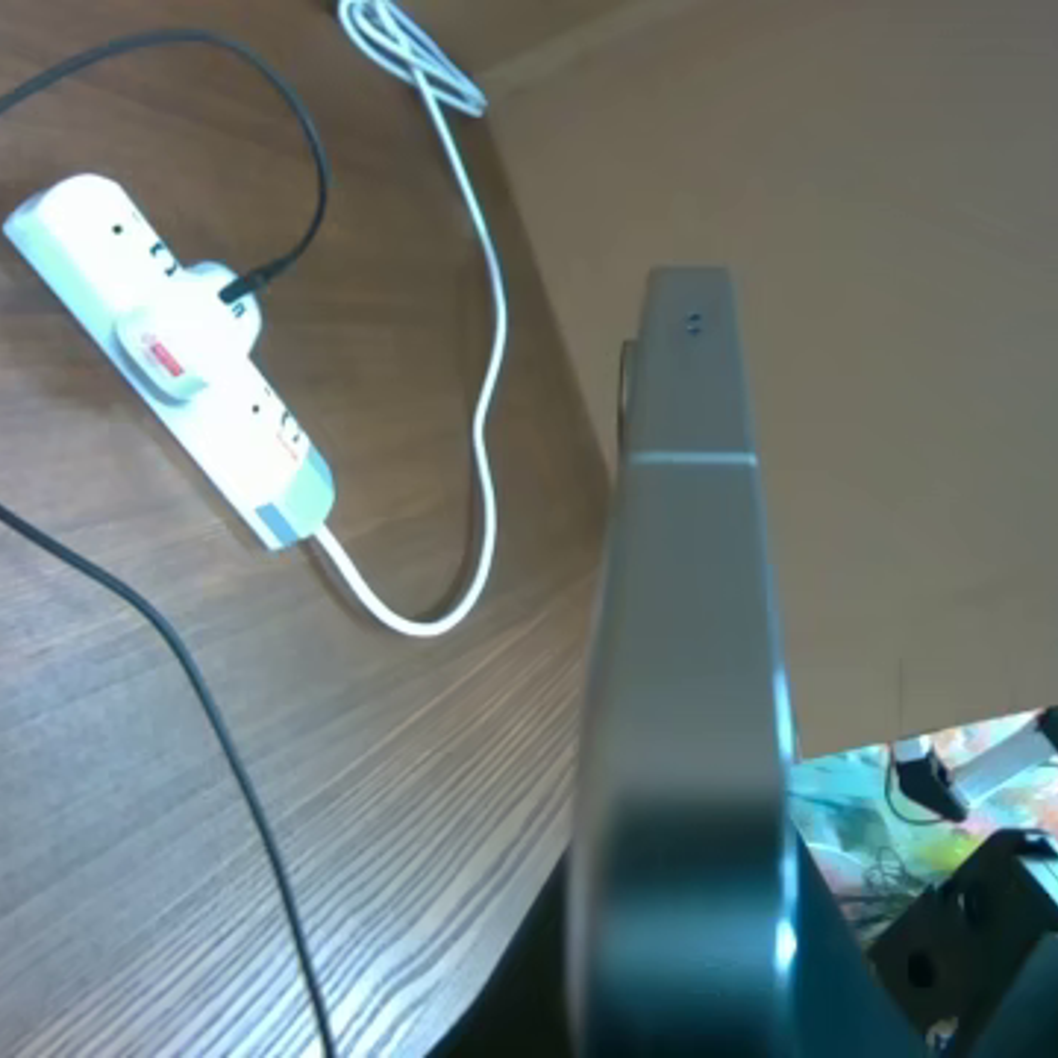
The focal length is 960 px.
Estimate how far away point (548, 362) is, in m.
0.947
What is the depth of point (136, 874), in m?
0.410
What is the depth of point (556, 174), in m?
0.939
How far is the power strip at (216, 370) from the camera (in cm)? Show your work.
True size ≈ 20.5 cm
Edges: (60, 183), (331, 508)
Apparent size = √((331 - 60)² + (508 - 183)²) = 423 px
Depth = focal length · true size / apparent size = 960 · 20.5 / 423 = 46.5 cm
